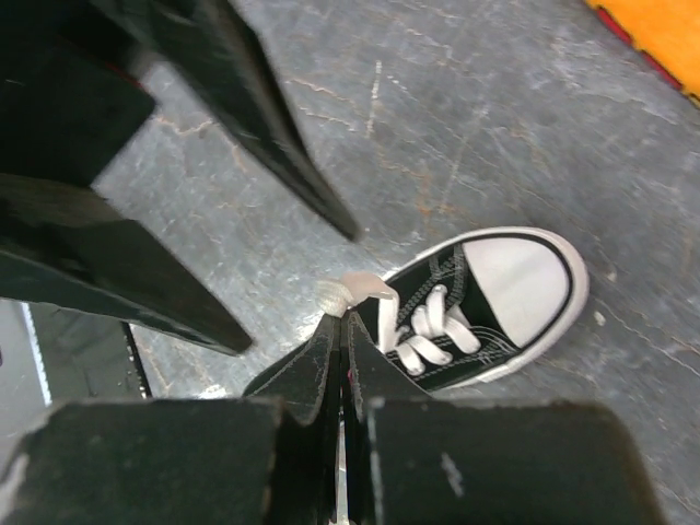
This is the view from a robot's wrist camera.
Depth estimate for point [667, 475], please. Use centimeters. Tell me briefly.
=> The distance from the camera to point [667, 475] is 23.8 centimeters.
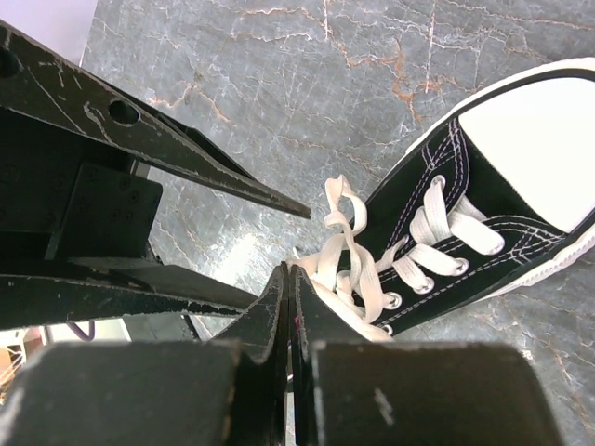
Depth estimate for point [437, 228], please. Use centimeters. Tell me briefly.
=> The distance from the camera to point [437, 228] is 16.2 centimeters.
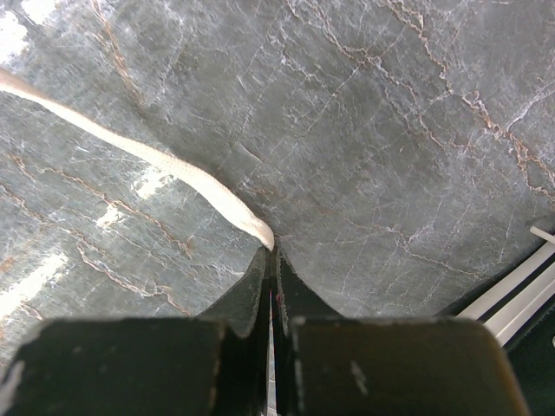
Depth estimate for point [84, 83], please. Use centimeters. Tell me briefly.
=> The distance from the camera to point [84, 83] is 11.4 centimeters.
